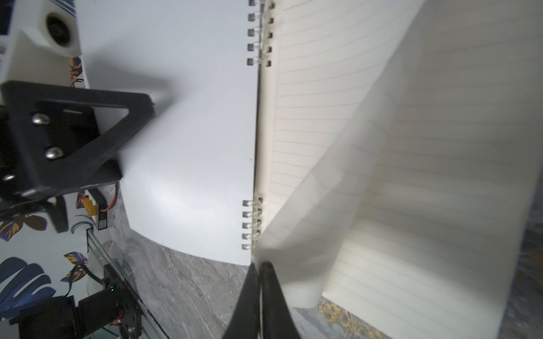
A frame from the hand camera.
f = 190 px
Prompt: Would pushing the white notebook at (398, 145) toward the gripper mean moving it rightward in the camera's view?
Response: No.

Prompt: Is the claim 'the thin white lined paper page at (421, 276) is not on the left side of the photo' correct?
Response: Yes.

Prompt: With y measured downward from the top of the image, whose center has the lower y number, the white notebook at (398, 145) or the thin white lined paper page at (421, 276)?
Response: The white notebook.

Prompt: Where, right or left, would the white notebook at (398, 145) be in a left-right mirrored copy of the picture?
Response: Left.

